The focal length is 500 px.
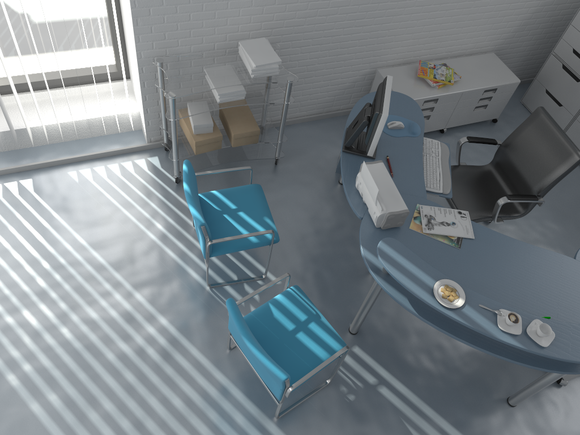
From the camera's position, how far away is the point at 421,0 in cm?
384

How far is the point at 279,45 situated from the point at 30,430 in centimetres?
289

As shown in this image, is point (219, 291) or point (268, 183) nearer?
point (219, 291)

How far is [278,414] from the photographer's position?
2754 mm

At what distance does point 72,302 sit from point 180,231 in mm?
833

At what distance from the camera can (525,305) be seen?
2635 mm

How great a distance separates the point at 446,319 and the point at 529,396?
36.0 inches

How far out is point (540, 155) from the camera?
3.35 m

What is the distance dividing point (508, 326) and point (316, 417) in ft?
3.94

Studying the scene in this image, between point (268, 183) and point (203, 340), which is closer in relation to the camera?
point (203, 340)

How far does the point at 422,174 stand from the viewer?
3112 mm

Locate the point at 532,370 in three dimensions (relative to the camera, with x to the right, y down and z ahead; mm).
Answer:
(1568, 989, 3253)

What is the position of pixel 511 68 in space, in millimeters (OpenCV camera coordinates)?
(2181, -1472, 4953)

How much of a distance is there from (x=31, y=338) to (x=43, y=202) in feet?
3.34

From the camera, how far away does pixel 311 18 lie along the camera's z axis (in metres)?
3.59

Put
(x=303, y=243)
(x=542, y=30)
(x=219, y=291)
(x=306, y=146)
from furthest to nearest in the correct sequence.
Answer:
(x=542, y=30), (x=306, y=146), (x=303, y=243), (x=219, y=291)

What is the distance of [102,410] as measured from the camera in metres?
2.75

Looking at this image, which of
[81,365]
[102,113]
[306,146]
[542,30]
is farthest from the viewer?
[542,30]

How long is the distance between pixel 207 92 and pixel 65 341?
1.82 meters

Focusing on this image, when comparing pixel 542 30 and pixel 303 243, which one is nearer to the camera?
pixel 303 243

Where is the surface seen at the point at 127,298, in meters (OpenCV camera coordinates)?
(-1.02, 0.51, 3.16)

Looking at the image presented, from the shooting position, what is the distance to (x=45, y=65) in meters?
3.74

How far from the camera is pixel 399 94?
3.56m
